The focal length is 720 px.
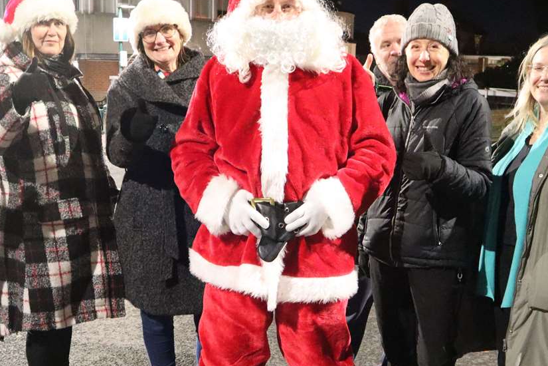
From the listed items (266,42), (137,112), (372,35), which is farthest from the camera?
(372,35)

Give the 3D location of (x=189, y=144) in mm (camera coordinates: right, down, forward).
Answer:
(-377, -171, 3252)

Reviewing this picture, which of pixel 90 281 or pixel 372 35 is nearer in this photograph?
pixel 90 281

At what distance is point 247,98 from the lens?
10.3 ft

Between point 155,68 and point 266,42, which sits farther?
point 155,68

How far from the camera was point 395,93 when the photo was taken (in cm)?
371

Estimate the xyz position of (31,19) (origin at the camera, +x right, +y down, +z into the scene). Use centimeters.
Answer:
(-116, -78, 353)

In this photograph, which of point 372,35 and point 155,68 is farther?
point 372,35

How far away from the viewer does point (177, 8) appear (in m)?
3.76

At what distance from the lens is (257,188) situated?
3.10 meters

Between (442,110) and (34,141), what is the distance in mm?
1920

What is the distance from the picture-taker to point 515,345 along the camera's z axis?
325 centimetres

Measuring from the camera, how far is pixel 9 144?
3362mm

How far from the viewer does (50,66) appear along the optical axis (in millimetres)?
3566

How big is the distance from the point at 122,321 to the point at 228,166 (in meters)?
2.95

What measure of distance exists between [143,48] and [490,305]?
216 cm

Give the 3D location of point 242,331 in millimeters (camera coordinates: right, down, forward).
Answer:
(-136, 646, 3130)

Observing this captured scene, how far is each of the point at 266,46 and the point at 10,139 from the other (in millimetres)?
1275

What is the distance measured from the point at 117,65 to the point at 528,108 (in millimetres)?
34159

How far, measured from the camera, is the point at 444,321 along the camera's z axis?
3.31 meters

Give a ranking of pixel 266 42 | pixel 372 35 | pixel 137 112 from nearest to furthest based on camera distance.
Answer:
1. pixel 266 42
2. pixel 137 112
3. pixel 372 35

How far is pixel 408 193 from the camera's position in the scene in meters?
3.38

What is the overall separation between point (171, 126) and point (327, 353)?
53.9 inches
